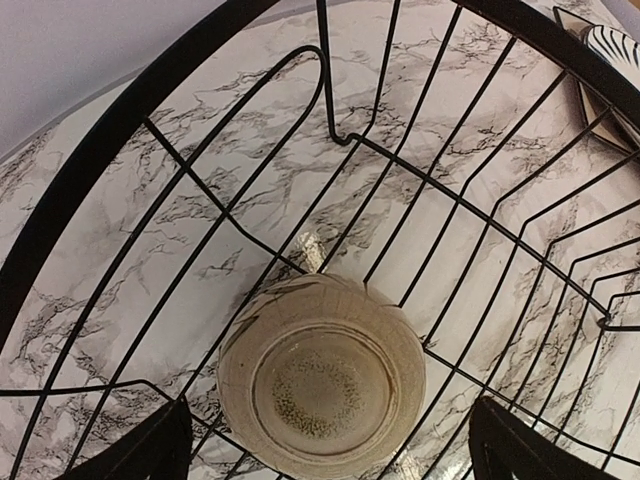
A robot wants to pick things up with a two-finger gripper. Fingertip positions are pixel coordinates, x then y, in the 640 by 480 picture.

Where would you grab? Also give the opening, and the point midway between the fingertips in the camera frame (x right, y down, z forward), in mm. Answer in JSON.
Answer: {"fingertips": [[573, 319], [585, 284]], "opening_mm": 32, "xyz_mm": [204, 44, 216]}

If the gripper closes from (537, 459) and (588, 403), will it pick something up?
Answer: Yes

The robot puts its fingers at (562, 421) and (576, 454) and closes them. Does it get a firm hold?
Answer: No

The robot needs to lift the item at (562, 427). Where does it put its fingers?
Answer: [[553, 455], [581, 423]]

